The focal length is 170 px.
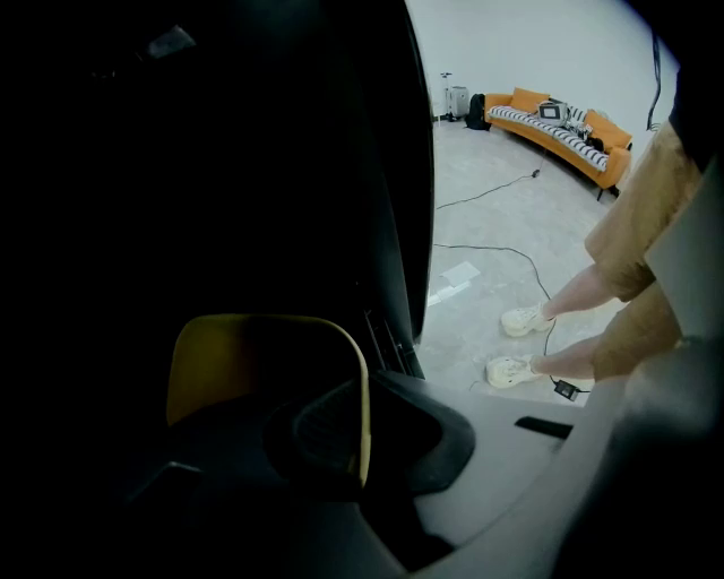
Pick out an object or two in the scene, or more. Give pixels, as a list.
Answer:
- yellow container [232,363]

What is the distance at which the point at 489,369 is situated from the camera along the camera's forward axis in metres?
0.638

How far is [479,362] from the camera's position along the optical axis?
26.28 inches
